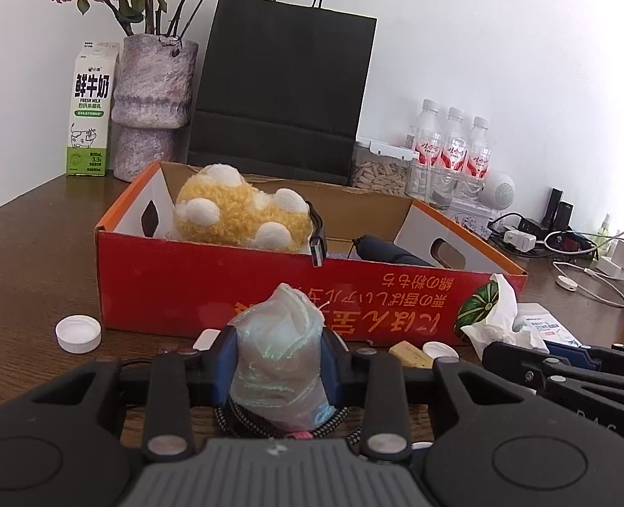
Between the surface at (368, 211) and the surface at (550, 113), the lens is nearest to the surface at (368, 211).
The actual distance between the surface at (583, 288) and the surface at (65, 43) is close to 1.037 m.
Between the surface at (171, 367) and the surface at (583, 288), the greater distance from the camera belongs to the surface at (583, 288).
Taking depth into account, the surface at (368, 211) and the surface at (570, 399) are 0.381 m apart.
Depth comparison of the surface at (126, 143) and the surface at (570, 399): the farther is the surface at (126, 143).
